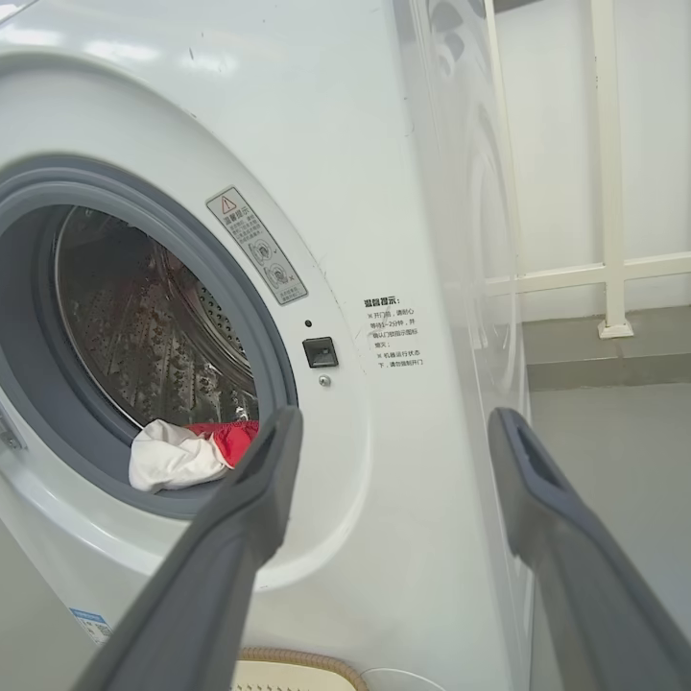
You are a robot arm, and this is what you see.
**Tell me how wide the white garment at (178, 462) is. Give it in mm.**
About 87 mm.

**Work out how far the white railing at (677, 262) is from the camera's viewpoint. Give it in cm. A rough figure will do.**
Looks like 94 cm.

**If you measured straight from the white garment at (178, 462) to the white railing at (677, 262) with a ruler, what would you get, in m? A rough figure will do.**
My estimate is 0.98 m.

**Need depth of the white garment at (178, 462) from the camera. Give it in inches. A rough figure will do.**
Maybe 18 in.

